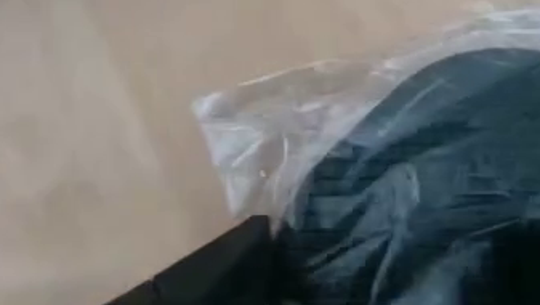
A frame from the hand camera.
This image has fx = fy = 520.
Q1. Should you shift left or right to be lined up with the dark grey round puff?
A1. right

